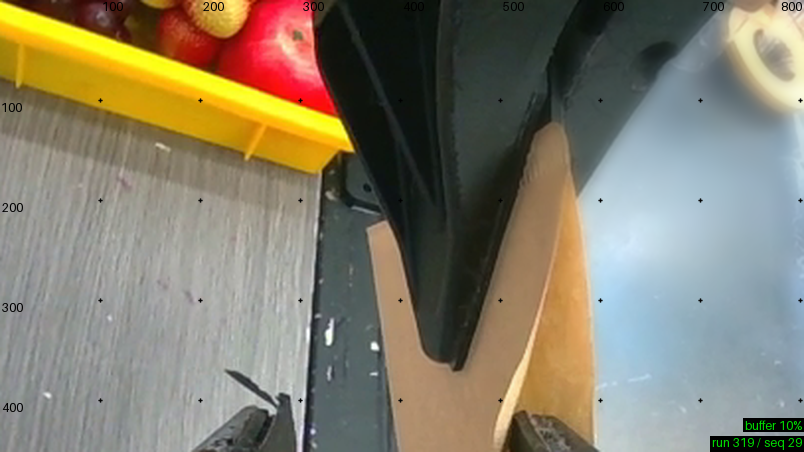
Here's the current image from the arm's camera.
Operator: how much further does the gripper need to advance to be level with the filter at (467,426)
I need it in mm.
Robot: Approx. 14 millimetres.
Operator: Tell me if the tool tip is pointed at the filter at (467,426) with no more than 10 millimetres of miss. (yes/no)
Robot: No.
